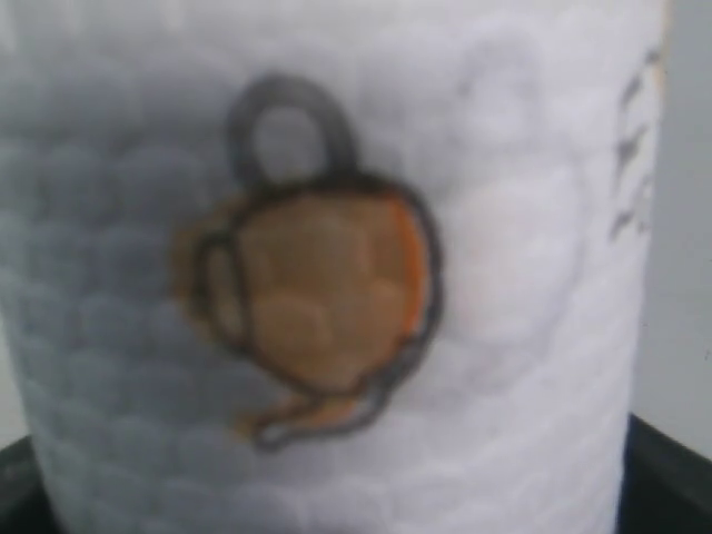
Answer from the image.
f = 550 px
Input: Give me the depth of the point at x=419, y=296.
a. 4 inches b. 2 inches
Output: b
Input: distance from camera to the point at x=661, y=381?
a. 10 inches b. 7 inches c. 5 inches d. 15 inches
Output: d
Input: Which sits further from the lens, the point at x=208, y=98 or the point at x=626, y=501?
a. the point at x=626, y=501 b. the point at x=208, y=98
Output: a
